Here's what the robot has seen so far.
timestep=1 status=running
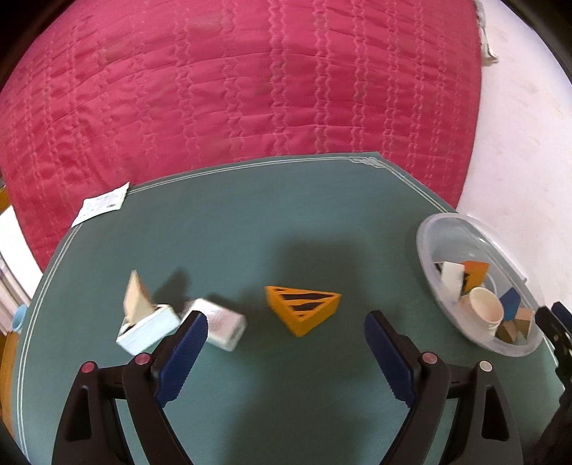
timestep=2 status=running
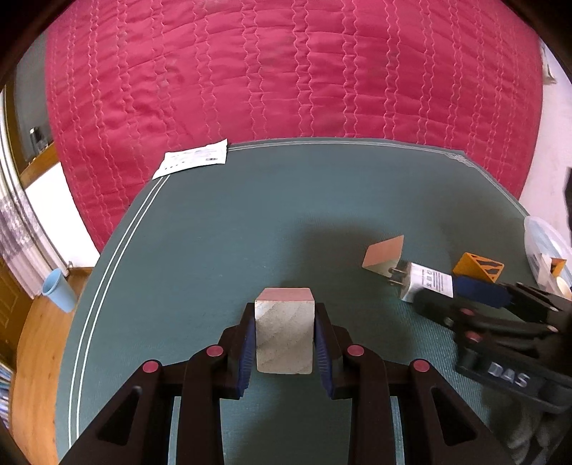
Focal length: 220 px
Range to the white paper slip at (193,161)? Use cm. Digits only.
36.3
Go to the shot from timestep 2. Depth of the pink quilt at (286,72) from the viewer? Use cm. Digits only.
33.6
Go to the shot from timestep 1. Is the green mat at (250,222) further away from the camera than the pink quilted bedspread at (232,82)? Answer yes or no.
No.
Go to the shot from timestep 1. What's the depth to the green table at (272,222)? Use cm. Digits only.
29.1
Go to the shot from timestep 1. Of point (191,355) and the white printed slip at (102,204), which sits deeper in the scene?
white printed slip at (102,204)
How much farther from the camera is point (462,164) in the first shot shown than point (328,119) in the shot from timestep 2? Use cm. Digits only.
18.9
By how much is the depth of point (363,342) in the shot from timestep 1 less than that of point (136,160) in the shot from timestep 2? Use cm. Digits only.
25.0
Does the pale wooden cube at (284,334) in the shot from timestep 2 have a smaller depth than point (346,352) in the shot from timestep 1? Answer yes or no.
Yes.
